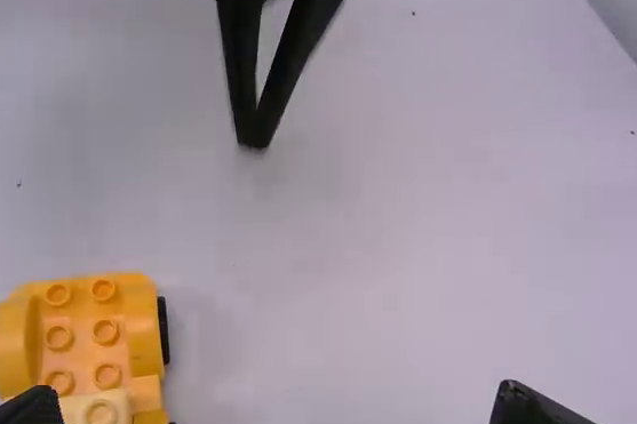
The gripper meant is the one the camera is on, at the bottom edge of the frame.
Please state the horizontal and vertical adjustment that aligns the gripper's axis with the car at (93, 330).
Left by 0.064 m and down by 0.024 m.
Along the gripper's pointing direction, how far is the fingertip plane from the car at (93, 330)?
0.058 m.
